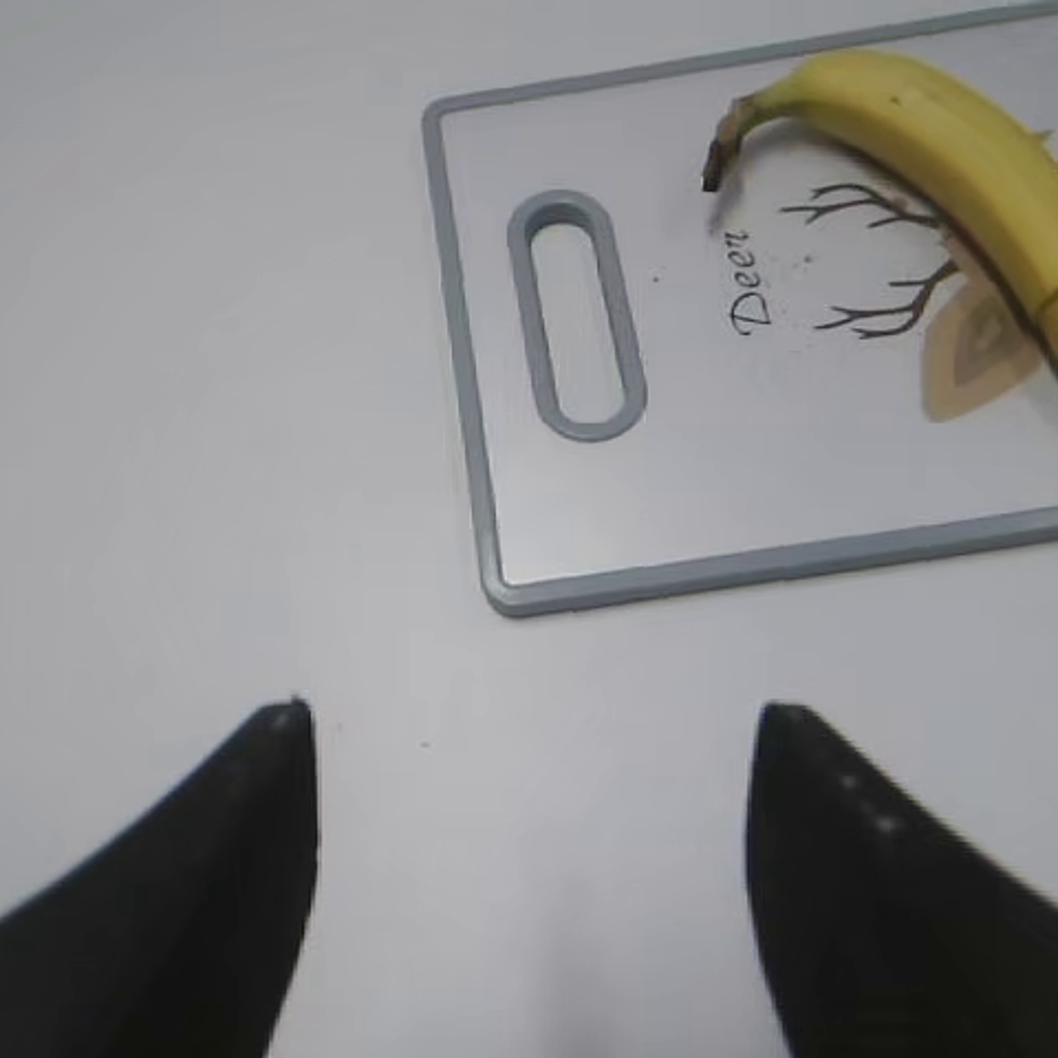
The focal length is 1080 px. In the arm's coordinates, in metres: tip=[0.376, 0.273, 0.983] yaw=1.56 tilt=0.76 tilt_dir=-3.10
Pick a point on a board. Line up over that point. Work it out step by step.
Board: pixel (679, 497)
Where the gripper would land: (548, 895)
Error right in the image: about 0.045 m
Error up in the image: about 0.125 m
Image right, in the arm's axes = (cos(yaw), sin(yaw)) = (cos(1.56), sin(1.56)) = (0.011, 1.000)
Image up, in the arm's axes = (-sin(yaw), cos(yaw)) = (-1.000, 0.011)
Move = error right * image right + error up * image up = 0.045 * (0.011, 1.000) + 0.125 * (-1.000, 0.011) = (-0.125, 0.046) m
Goal = tip + move = (0.376, 0.273) + (-0.125, 0.046) = (0.251, 0.319) m
Length of the move = sqrt((-0.125)^2 + 0.046^2) = 0.133 m
Lined up already (within 0.02 m)? 0.133 >= 0.02, so no
